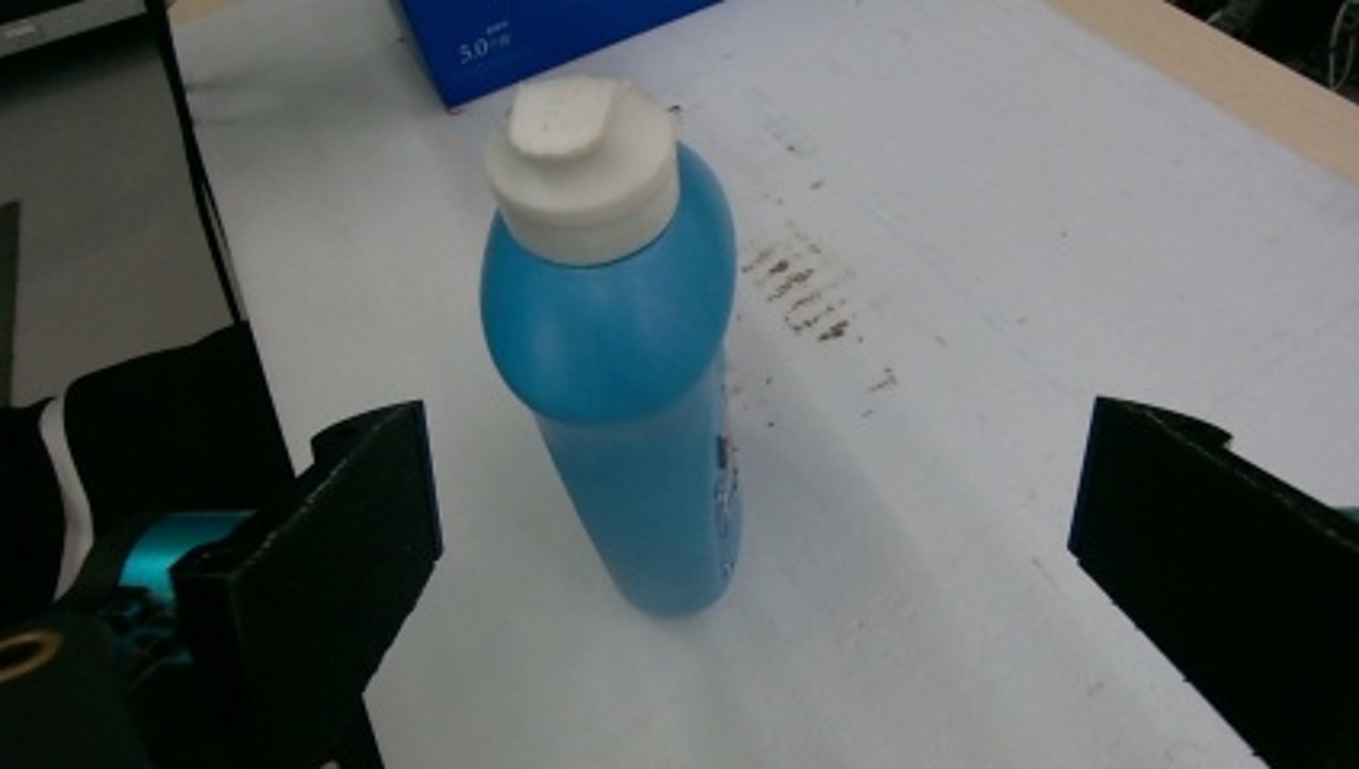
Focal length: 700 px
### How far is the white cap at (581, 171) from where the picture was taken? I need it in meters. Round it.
Depth: 0.11 meters.

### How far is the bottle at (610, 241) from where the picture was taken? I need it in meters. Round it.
Depth: 0.12 meters.

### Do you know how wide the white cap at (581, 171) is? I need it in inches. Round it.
Something like 1 inch.

